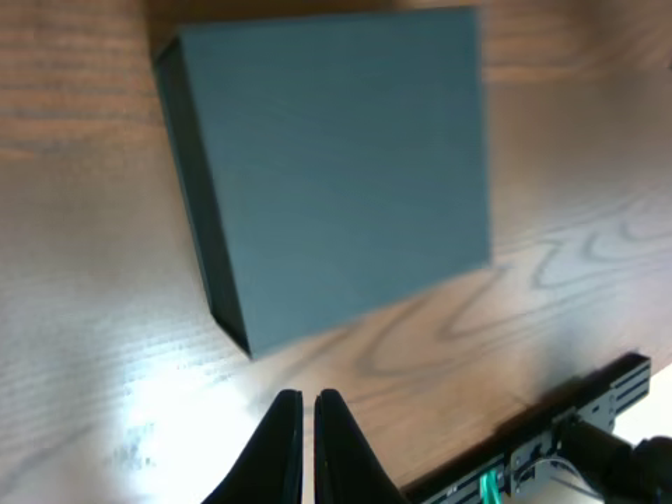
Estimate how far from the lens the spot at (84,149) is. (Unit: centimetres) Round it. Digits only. 27
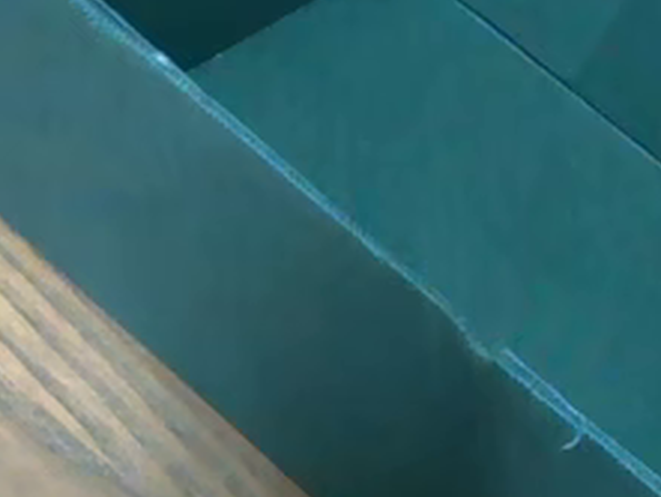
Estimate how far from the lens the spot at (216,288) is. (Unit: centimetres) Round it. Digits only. 19
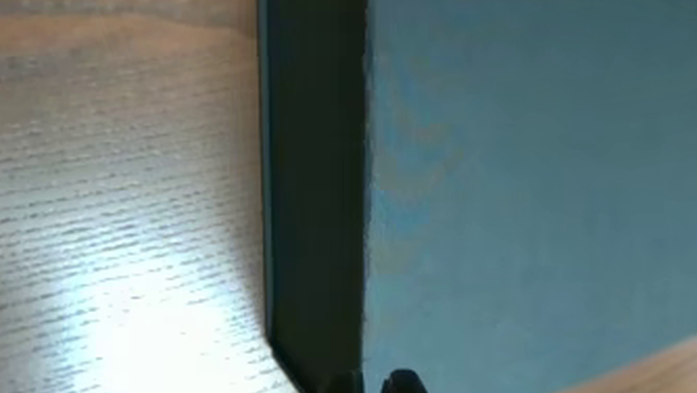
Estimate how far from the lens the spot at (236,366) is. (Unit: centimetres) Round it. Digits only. 29
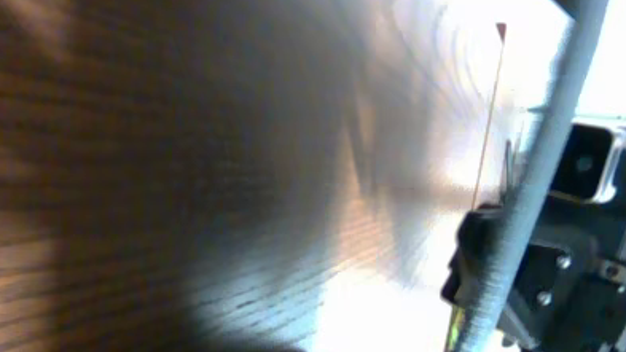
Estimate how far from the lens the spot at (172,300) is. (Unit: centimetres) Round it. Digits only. 17
